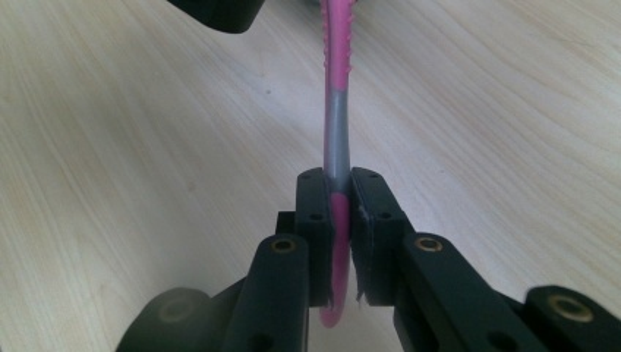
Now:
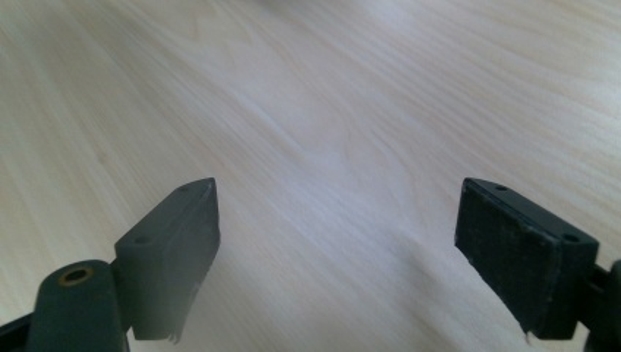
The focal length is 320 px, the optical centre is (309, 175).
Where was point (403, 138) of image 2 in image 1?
[439, 193]
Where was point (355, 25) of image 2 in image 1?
[406, 74]
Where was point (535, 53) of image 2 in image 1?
[566, 119]
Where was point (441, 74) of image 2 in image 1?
[479, 133]
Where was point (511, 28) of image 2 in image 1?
[549, 90]
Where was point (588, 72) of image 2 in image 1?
[610, 143]
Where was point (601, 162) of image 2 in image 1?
[602, 230]
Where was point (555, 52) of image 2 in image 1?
[585, 119]
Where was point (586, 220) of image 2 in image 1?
[579, 279]
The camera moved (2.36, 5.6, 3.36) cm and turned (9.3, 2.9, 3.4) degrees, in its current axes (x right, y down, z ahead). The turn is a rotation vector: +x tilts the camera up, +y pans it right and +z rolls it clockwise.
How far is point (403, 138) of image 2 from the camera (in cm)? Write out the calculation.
Match in image 1: (439, 193)
Lens distortion: small
Corrected for the turn = (439, 193) rotated by (-9.3, -2.9, -3.4) degrees = (425, 238)
Shift in y = 238 - 138 = 100 px
Pixels from centre = 238 - 175 = 63 px
Depth = (focal length * move down - pixels from centre * move ahead) / shift = (320 * 5.6 - 63 * 3.36) / 100 = (1792 - 211.68) / 100 = 1580.32 / 100 = 15.8 cm
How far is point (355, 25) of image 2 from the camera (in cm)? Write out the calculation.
Match in image 1: (406, 74)
Lens distortion: small
Corrected for the turn = (406, 74) rotated by (-9.3, -2.9, -3.4) degrees = (381, 125)
Shift in y = 125 - 25 = 100 px
Pixels from centre = 125 - 175 = -50 px
Depth = (focal length * move down - pixels from centre * move ahead) / shift = (320 * 5.6 - (-50) * 3.36) / 100 = (1792 - (-168)) / 100 = 1960 / 100 = 19.6 cm
